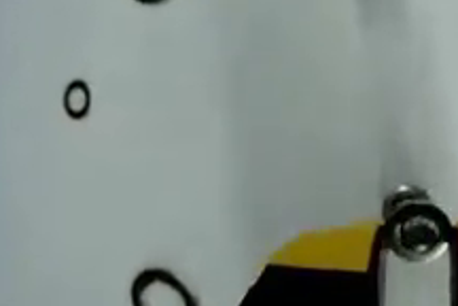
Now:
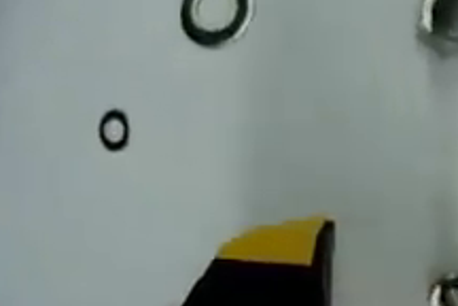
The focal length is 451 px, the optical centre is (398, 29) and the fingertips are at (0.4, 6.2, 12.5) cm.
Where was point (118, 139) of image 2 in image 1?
[81, 108]
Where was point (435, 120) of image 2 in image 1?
[366, 37]
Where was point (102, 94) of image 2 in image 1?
[64, 67]
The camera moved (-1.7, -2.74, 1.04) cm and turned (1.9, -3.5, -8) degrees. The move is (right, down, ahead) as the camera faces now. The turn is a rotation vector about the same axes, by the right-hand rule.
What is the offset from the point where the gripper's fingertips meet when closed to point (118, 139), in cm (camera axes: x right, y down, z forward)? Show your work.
Same point in image 1: (81, 108)
Lens distortion: too large to triangulate
Depth by eye ≈ 16.9 cm
Right of the camera ≈ -12.5 cm
Down from the camera ≈ 4.9 cm
Offset = (right, down, depth) - fingertips = (-12.5, 4.9, 16.9) - (0.4, 6.2, 12.5) = (-12.9, -1.3, 4.4) cm
Between the fingers? no
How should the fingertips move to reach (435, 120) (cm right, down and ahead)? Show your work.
Same point in image 1: (366, 37)
Lens distortion: small
With the camera's turn undone = (366, 37) rotated by (-1.9, 3.5, 8) degrees = (392, 49)
Shift in y = 49 - 120 = -71 px
Pixels from centre = 49 - 29 = 20 px
Depth = (focal length · move down - pixels from centre · move ahead) / shift = (451 · (-2.74) - 20 · 1.04) / (-71) = (-1235.74 - 20.8) / (-71) = -1256.54 / (-71) = 17.7 cm
Right of the camera = (x - centre x) · depth / focal length = (435 - 398) · 17.7 / 451 = 1.5 cm
Down from the camera = (y - centre y) · depth / focal length = (120 - 29) · 17.7 / 451 = 3.6 cm
Offset = (right, down, depth) - fingertips = (1.5, 3.6, 17.7) - (0.4, 6.2, 12.5) = (1.1, -2.6, 5.2) cm
Between the fingers? no
